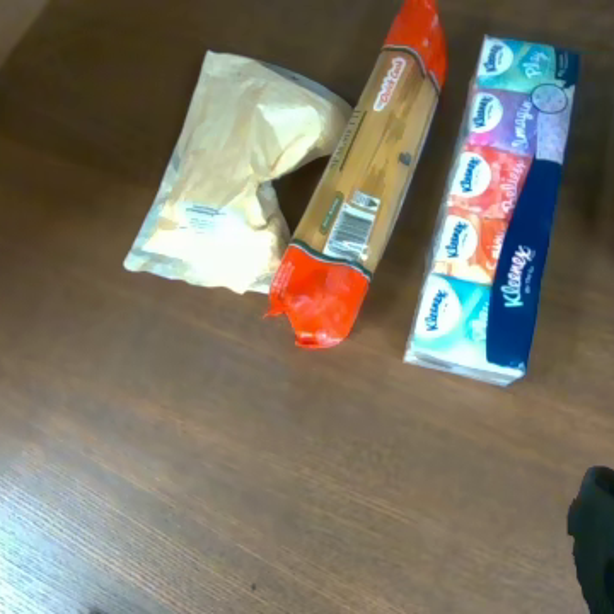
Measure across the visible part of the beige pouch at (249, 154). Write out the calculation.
True size ≈ 19.5 cm
Edges: (199, 284), (283, 70)
Apparent size = √((283 − 199)² + (284 − 70)²) = 230 px
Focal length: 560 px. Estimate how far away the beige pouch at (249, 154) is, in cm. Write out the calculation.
Distance from the camera = focal length × true size ÷ apparent size = 560 × 19.5 ÷ 230 = 47.5 cm
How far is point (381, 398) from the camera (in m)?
0.402
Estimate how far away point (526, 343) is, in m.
0.348
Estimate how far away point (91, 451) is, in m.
0.416
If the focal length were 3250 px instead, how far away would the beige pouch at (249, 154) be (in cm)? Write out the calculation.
Distance from the camera = focal length × true size ÷ apparent size = 3250 × 19.5 ÷ 230 = 275.5 cm
